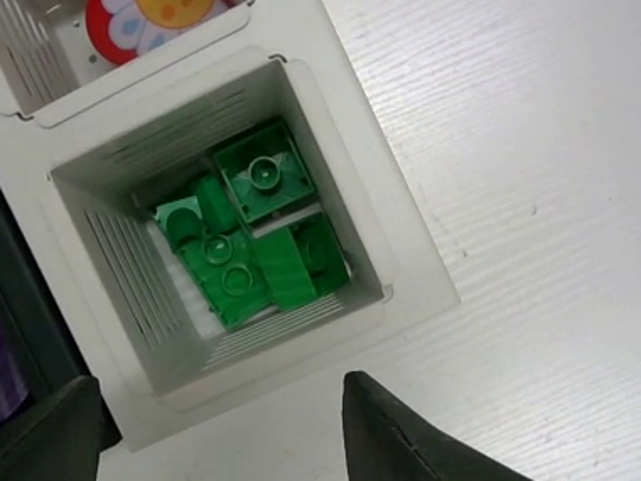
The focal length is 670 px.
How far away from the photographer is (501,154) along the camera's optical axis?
0.325 metres

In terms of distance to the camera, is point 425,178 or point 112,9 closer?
point 112,9

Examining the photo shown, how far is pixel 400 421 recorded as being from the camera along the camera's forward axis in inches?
4.35

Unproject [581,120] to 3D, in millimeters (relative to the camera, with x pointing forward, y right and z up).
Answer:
(326, 118, 54)

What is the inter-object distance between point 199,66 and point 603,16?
0.713 feet

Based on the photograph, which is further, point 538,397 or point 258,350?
point 538,397

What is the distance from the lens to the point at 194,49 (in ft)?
0.623

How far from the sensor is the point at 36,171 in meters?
0.188

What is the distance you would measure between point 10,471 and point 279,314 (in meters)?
0.192

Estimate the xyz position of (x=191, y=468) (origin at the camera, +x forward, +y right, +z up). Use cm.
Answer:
(32.0, -6.4, -11.4)

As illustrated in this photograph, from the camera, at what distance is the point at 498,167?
0.325 meters

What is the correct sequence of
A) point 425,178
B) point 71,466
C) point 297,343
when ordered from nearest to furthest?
point 71,466
point 297,343
point 425,178

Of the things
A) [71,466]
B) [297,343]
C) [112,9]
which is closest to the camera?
[71,466]

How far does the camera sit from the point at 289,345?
0.191 m

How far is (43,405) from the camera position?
0.114m

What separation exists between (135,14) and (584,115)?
0.205 meters

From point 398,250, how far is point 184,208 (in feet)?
0.308

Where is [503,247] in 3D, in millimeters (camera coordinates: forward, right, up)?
(325, 85, -4)

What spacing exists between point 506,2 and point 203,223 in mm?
175

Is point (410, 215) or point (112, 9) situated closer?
point (410, 215)

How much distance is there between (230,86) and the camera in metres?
0.197

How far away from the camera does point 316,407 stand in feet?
1.057
